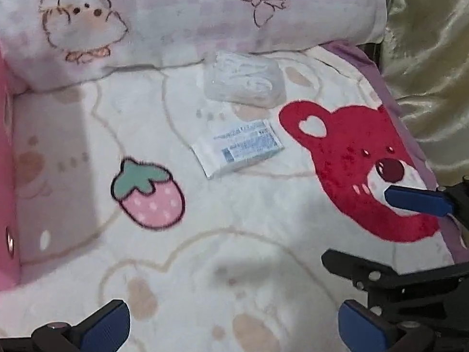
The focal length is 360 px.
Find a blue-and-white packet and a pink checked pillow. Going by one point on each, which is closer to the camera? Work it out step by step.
Blue-and-white packet: at (251, 142), depth ≈ 37.4 cm
Pink checked pillow: at (78, 3), depth ≈ 28.9 cm
Compare the depths: 28.9 < 37.4
Answer: pink checked pillow
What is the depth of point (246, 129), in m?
0.378
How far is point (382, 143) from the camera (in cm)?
44.6
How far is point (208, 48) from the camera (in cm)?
39.9
